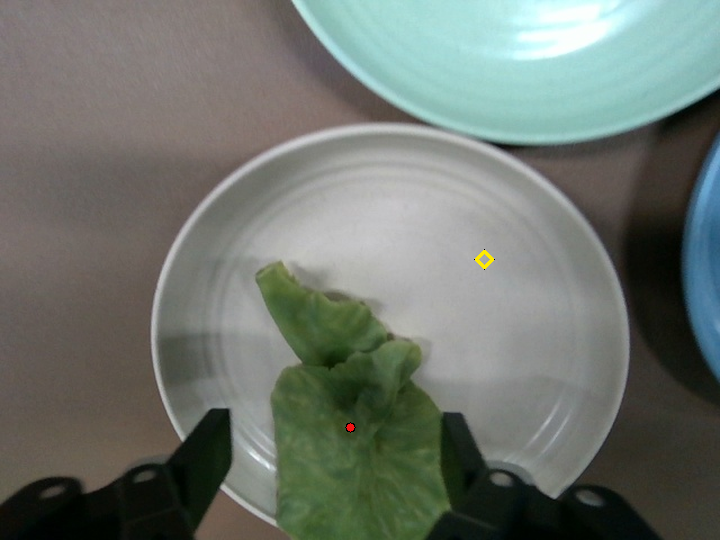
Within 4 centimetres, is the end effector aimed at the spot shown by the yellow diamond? No.
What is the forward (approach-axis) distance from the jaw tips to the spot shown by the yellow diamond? 2.3 centimetres forward.
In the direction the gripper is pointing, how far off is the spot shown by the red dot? Still 2.1 centimetres.
